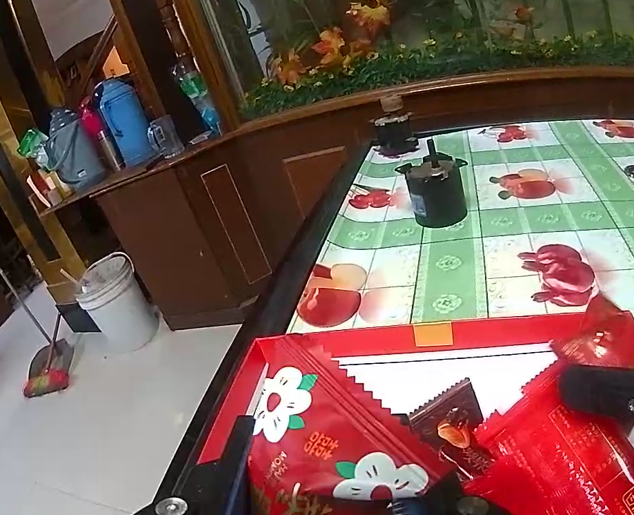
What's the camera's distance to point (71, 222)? approximately 177 centimetres
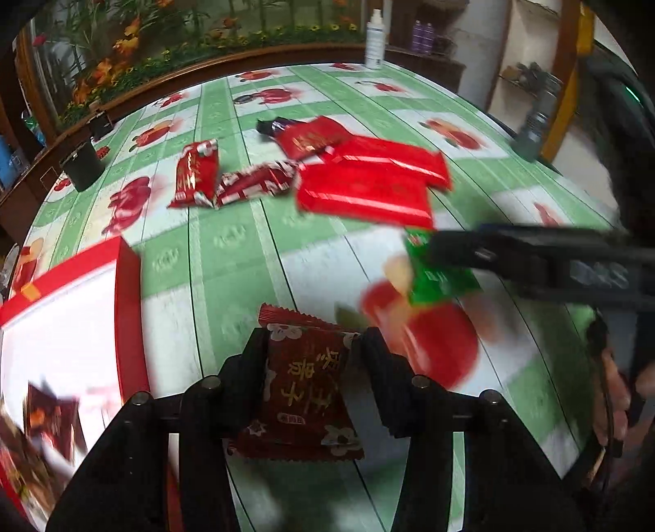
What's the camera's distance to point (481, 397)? approximately 7 centimetres
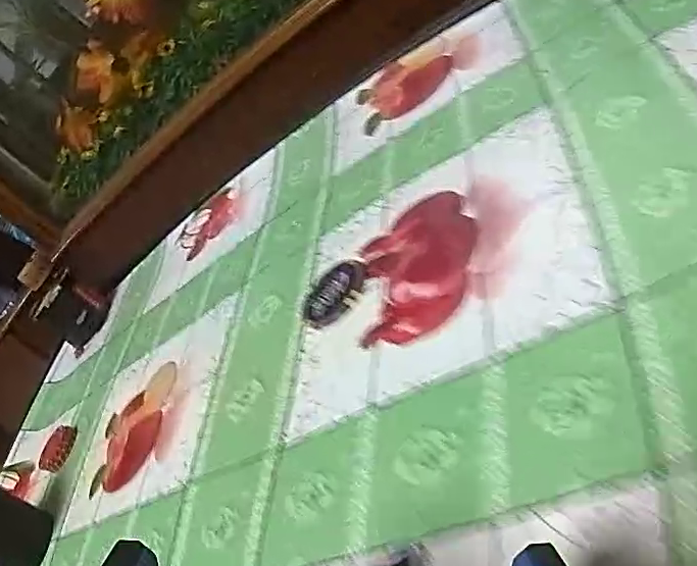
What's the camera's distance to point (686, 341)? approximately 15 centimetres
